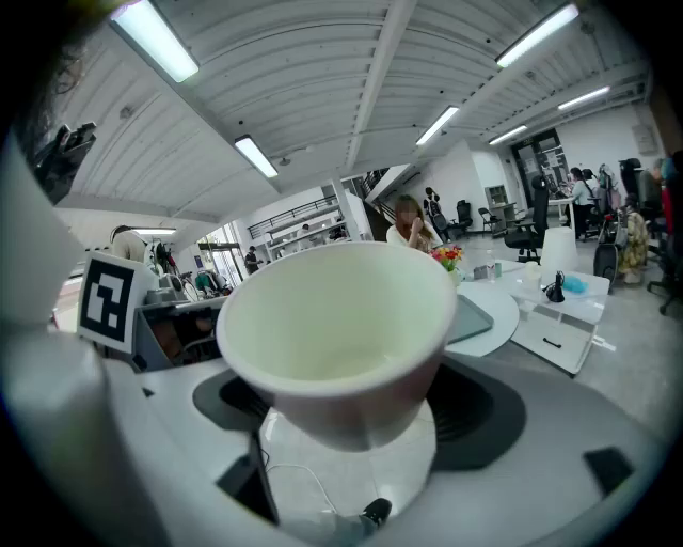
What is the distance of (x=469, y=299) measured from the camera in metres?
0.50

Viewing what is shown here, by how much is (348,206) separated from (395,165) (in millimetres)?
1933

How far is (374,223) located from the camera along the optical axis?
5.63 metres

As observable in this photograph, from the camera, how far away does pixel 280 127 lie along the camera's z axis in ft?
5.75

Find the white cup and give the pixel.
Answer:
(335,343)

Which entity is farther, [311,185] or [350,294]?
[311,185]

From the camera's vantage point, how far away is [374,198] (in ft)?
18.50

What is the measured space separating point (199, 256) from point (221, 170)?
13.592 ft

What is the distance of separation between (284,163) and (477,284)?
2904 millimetres

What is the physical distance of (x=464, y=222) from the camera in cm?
399.7

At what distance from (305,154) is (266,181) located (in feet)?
3.15

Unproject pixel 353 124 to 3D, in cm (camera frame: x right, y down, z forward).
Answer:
(13.4, -251.4, 218.2)

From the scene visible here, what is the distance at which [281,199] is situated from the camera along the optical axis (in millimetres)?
3791

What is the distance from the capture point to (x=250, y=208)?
373.4 cm

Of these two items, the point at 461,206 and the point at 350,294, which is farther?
the point at 461,206

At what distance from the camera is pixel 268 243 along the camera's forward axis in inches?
145.44

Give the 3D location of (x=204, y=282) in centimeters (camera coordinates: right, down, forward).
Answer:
(-467.7, 34.2, 433.6)

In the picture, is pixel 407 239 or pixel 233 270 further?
pixel 233 270
